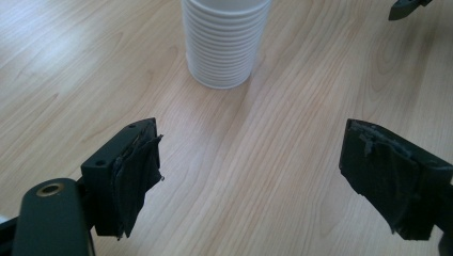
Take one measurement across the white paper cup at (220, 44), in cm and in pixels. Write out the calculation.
Real span ~ 6.6 cm
Edges: (186, 44), (259, 44)
Apparent span = 259 - 186 = 73 px
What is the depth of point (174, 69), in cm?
25.1
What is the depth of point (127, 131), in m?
0.084
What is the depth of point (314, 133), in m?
0.231
